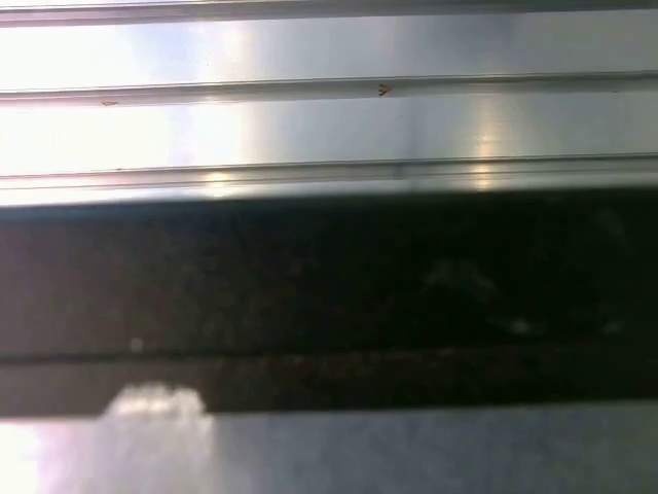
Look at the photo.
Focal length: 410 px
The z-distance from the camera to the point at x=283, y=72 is 196 millimeters.
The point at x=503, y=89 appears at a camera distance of 197 millimeters.
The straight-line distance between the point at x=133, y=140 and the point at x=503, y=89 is 181 millimeters.
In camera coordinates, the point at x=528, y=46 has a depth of 195 millimeters.
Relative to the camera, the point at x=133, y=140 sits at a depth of 197 millimeters.
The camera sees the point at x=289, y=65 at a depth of 196 millimeters.
